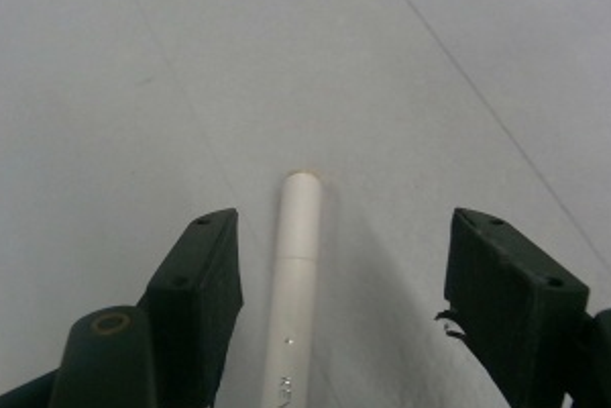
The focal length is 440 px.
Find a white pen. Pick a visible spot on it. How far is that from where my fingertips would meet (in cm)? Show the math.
Where the fingertips would meet: pixel (339, 243), depth ~ 11.2 cm
White pen: pixel (292, 311), depth ~ 12.6 cm
Forward = object depth - fingertip depth = 12.6 - 11.2 = 1.4 cm
Right of the fingertips ~ -1.2 cm
Down from the fingertips ~ 2.0 cm
Total distance = sqrt(forward**2 + right**2 + down**2) = sqrt(1.4**2 + (-1.2)**2 + 2.0**2) = 2.7 cm
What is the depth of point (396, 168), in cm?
14.9
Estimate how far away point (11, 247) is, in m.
0.149
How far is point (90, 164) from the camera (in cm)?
15.6
